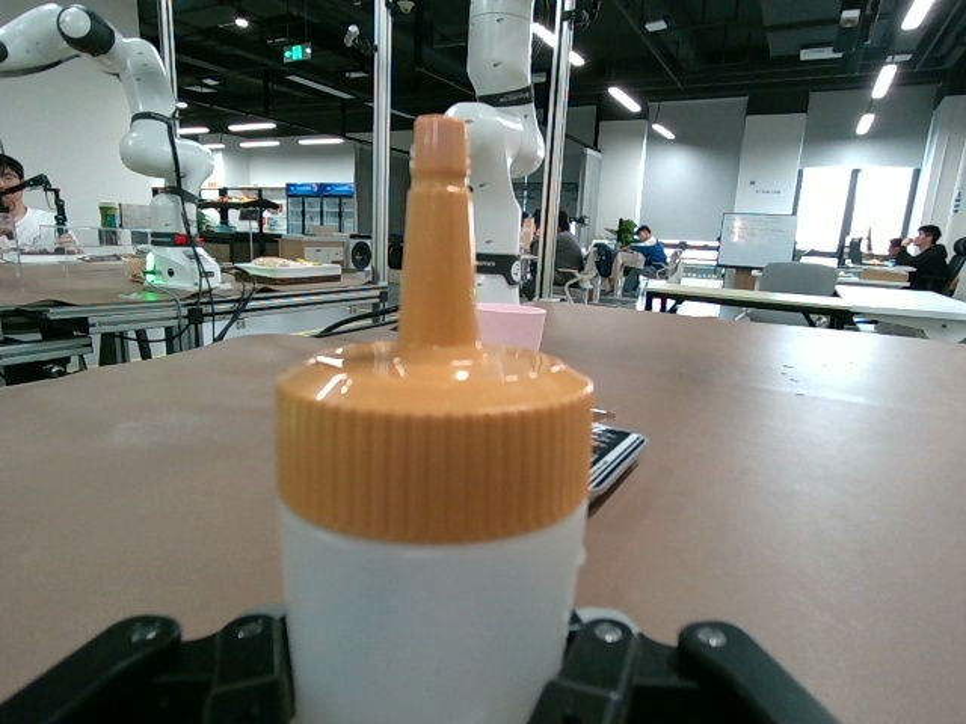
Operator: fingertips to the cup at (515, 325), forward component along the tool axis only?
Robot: That'd be 316 mm.
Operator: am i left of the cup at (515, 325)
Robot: Yes.
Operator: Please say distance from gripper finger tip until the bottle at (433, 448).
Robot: Roughly 100 mm.
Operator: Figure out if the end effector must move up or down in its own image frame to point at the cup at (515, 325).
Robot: Go up to aim at the cup at (515, 325).
